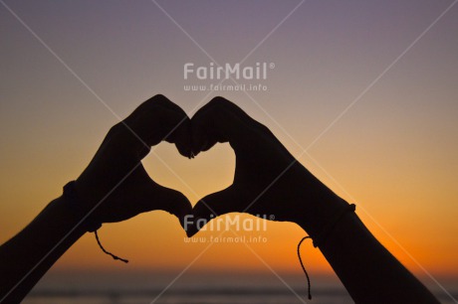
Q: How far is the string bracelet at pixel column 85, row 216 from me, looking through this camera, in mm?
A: Approximately 953 mm.
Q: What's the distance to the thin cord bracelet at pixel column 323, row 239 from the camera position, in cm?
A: Close to 87.7 cm.
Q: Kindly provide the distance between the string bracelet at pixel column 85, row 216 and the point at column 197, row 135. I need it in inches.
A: They're about 6.5 in apart.
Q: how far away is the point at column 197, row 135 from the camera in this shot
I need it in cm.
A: Close to 98.0 cm.
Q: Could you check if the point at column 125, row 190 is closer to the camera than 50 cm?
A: no
